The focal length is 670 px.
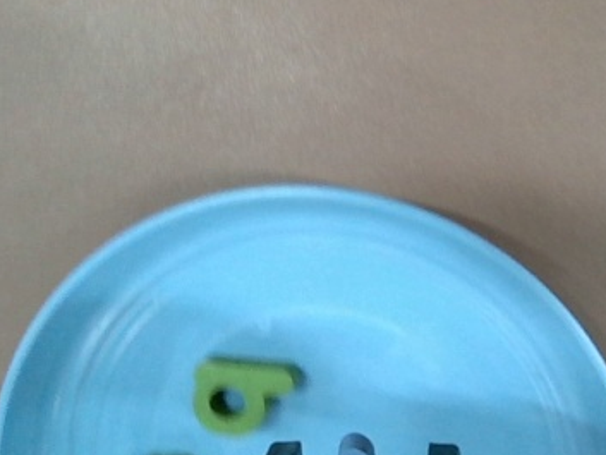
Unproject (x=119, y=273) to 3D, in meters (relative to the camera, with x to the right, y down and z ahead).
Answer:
(-0.054, 0.014, 0.210)

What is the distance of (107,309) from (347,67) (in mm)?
106

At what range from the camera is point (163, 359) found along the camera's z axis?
0.223 m

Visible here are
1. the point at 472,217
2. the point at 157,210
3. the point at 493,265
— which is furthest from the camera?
the point at 157,210

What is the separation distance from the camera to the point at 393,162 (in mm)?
206

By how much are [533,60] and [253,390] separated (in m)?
0.133

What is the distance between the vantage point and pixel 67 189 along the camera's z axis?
23.1 centimetres

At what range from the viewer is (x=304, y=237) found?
0.671ft

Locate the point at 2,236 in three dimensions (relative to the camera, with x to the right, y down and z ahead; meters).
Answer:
(-0.099, 0.003, 0.238)

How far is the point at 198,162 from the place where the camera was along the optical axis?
220mm

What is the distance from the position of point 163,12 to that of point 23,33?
46 millimetres

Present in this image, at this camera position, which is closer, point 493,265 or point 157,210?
point 493,265

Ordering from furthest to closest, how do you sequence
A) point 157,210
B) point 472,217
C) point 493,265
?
point 157,210
point 472,217
point 493,265

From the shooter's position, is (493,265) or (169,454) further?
(169,454)

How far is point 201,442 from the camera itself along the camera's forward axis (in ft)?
0.738

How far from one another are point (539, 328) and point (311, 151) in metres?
0.088

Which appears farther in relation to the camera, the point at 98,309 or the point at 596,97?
the point at 98,309

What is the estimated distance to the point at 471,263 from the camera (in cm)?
18.6

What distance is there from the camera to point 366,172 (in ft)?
0.684

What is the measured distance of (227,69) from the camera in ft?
0.703

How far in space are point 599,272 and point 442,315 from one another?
0.051 m

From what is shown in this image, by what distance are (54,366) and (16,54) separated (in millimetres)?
100

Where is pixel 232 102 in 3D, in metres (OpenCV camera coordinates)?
(-0.021, -0.039, 0.215)
